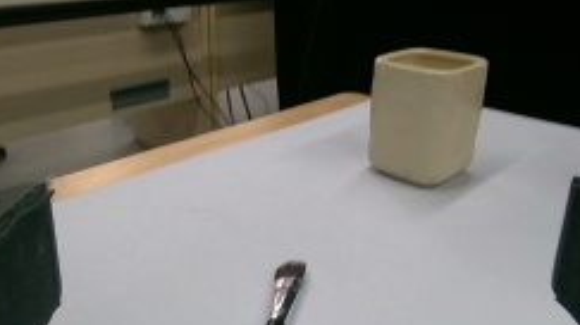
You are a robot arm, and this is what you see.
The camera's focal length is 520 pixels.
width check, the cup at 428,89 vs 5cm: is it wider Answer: yes
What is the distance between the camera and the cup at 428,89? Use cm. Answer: 43.2cm
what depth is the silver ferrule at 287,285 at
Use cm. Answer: 32.8cm
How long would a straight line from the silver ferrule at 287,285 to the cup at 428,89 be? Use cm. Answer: 21.4cm
